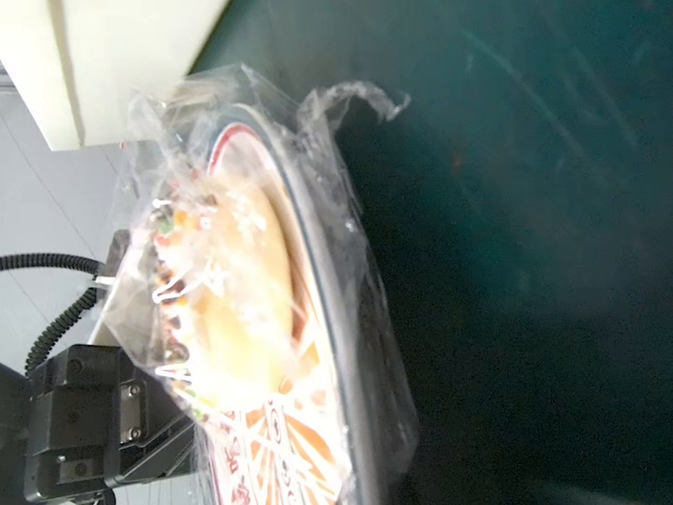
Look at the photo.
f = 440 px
### Hey, which is nearer the camera, point [552, 428] or point [445, 426]? Tell me briefly.
Weighing point [552, 428] against point [445, 426] for camera distance, the nearer is point [552, 428].

### Is it point [577, 371] or point [103, 73] that's closer to the camera? Tell me briefly.
The nearer to the camera, of point [577, 371] and point [103, 73], is point [577, 371].

### What's the camera depth reading for point [178, 25]? Tell me briefly.
The camera sees point [178, 25] at a depth of 0.162 m.

### Less than 0.07 m between the lens and point [114, 23]?
No.

### Camera distance of point [389, 18]? Tell me briefly.
Looking through the camera, point [389, 18] is about 0.078 m away.

